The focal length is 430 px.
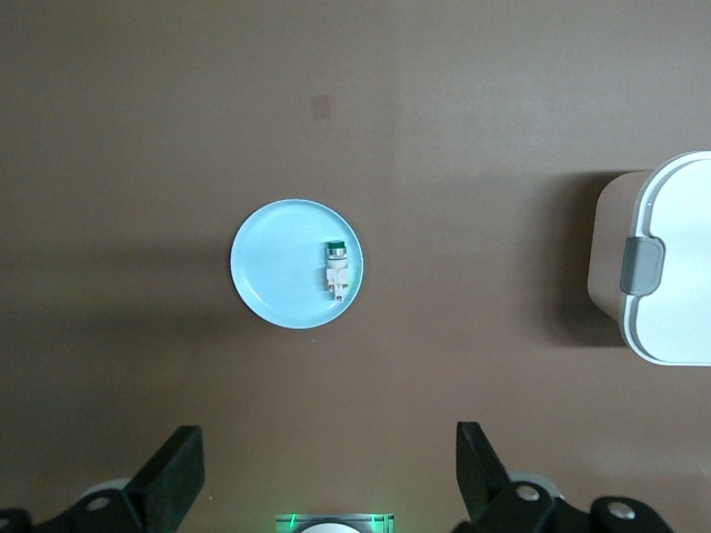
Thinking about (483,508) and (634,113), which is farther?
(634,113)

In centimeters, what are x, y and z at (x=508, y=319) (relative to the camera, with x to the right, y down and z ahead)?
(21.9, 7.2, 63.4)

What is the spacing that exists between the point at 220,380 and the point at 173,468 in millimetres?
564

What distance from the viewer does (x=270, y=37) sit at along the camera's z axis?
0.547 m

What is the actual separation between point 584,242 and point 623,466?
0.382 m

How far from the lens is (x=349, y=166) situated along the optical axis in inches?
23.02

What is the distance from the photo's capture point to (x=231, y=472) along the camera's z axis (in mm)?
694

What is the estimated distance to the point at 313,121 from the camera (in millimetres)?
571

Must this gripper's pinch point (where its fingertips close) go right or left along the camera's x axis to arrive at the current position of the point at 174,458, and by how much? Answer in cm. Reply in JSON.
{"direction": "left", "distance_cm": 4.5}

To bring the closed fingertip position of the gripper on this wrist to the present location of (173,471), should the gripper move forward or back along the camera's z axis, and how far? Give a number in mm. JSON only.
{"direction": "back", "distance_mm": 38}

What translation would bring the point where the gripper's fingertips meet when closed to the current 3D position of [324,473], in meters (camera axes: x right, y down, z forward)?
(-0.046, 0.266, 0.529)

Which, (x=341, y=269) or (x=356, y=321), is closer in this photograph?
(x=341, y=269)

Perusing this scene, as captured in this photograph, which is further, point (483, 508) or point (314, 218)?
point (314, 218)

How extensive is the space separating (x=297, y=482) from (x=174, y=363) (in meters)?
0.276

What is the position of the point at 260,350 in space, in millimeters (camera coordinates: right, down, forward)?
(-148, 119, 645)

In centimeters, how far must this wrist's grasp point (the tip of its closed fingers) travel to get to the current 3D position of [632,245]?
43.6

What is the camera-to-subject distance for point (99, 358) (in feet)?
2.125

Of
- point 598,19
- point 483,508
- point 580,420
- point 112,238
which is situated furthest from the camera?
point 580,420

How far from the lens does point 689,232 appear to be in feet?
1.484

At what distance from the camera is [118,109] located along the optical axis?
56.7 cm

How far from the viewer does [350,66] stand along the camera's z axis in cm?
55.6

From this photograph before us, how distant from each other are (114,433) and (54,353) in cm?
15.5

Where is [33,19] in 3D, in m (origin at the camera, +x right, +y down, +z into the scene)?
(-0.413, -0.319, 0.543)

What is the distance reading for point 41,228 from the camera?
23.72 inches

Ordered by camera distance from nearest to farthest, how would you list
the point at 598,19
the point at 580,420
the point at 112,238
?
the point at 598,19 → the point at 112,238 → the point at 580,420

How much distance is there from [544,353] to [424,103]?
404 mm

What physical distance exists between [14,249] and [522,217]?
72.2 cm
